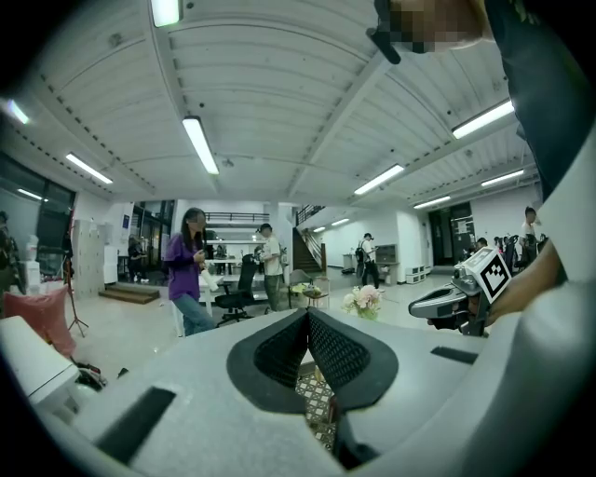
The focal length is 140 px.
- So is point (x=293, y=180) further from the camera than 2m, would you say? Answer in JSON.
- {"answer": true}
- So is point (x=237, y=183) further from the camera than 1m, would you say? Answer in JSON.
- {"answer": true}
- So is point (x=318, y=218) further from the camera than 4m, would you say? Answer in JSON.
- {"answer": true}
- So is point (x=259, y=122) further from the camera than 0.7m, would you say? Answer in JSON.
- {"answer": true}
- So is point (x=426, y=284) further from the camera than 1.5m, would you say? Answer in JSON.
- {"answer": true}
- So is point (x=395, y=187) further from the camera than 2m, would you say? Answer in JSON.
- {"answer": true}
